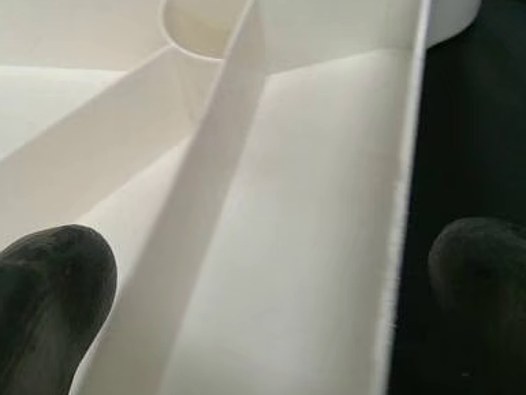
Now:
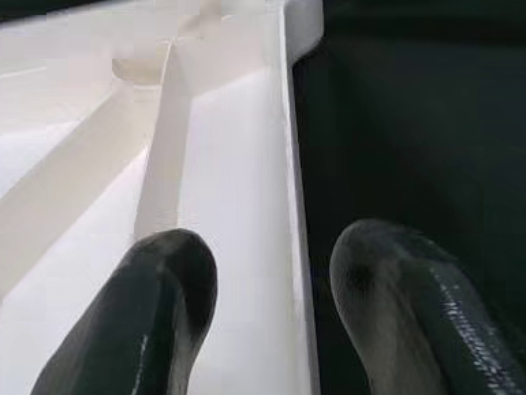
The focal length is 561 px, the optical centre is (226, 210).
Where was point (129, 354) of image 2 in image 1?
on the gripper
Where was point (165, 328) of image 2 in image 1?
on the gripper
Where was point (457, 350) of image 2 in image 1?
on the gripper
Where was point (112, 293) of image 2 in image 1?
on the gripper
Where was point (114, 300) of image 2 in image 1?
on the gripper
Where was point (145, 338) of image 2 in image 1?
on the gripper
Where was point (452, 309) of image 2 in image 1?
on the gripper
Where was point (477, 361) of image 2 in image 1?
on the gripper
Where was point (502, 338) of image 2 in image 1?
on the gripper
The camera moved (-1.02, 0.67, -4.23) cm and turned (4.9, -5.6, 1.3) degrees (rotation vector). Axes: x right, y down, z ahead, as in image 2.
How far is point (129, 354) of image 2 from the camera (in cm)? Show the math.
Match in image 1: it moves with the camera, so can't triangulate
Depth by eye ≈ 6.2 cm
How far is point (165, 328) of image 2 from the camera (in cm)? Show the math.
Match in image 1: it moves with the camera, so can't triangulate
Depth by eye ≈ 6.7 cm
